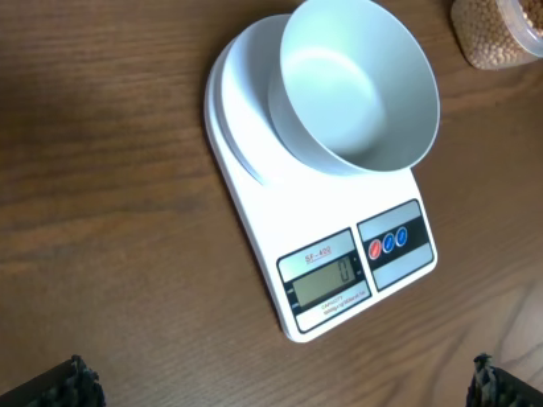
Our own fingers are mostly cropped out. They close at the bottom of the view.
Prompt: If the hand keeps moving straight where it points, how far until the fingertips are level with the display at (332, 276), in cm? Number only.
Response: 19.5

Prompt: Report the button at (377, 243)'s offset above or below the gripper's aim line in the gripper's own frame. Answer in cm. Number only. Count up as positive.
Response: -7.7

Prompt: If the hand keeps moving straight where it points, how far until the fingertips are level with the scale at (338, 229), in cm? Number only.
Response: 21.4

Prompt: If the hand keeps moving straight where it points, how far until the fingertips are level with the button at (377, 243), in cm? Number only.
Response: 22.5

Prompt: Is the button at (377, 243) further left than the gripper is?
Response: No.

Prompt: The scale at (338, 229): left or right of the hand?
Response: right

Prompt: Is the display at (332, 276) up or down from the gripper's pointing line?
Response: down

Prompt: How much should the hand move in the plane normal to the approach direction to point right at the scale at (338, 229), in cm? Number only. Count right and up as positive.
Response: 3.8, -6.0

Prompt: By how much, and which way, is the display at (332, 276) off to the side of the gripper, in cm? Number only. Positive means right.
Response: 3.2

